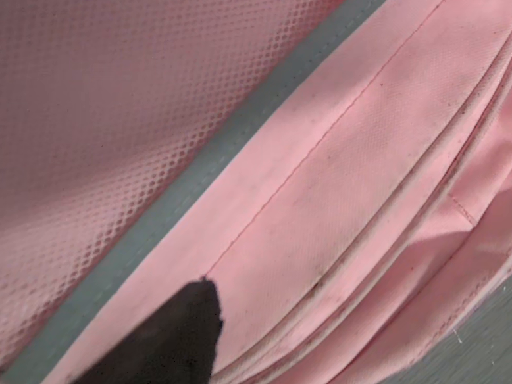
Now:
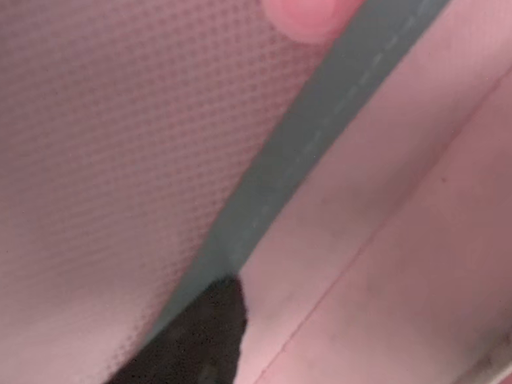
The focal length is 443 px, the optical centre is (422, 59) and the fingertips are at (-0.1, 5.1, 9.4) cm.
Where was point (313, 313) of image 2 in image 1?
[282, 186]
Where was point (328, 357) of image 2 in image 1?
[288, 221]
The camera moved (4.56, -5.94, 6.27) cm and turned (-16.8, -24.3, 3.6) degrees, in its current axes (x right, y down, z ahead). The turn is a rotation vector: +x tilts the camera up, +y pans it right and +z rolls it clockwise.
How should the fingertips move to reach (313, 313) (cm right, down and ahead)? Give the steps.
Match in image 1: (282, 186)
Lens distortion: small
Corrected for the turn = (282, 186) rotated by (16.8, 24.3, -3.6) degrees = (481, 51)
Shift in y = 51 - 313 = -262 px
Pixels from centre = 51 - 59 = -8 px
Depth = (focal length * move down - pixels from centre * move ahead) / shift = (443 * (-5.94) - (-8) * 6.27) / (-262) = (-2631.42 - (-50.16)) / (-262) = -2581.26 / (-262) = 9.9 cm
Right of the camera ≈ -2.4 cm
Down from the camera ≈ 5.3 cm
Offset = (right, down, depth) - fingertips = (-2.4, 5.3, 9.9) - (-0.1, 5.1, 9.4) = (-2.3, 0.2, 0.5) cm
If I closed now, would that point be between the fingertips? maybe
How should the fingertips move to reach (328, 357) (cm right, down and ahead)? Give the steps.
Match in image 1: (288, 221)
Lens distortion: small
Corrected for the turn = (288, 221) rotated by (16.8, 24.3, -3.6) degrees = (489, 82)
Shift in y = 82 - 357 = -275 px
Pixels from centre = 82 - 59 = 23 px
Depth = (focal length * move down - pixels from centre * move ahead) / shift = (443 * (-5.94) - 23 * 6.27) / (-275) = (-2631.42 - 144.21) / (-275) = -2775.63 / (-275) = 10.1 cm
Right of the camera ≈ -2.2 cm
Down from the camera ≈ 6.4 cm
Offset = (right, down, depth) - fingertips = (-2.2, 6.4, 10.1) - (-0.1, 5.1, 9.4) = (-2.1, 1.3, 0.7) cm
If I closed now, would that point be between the fingertips? maybe
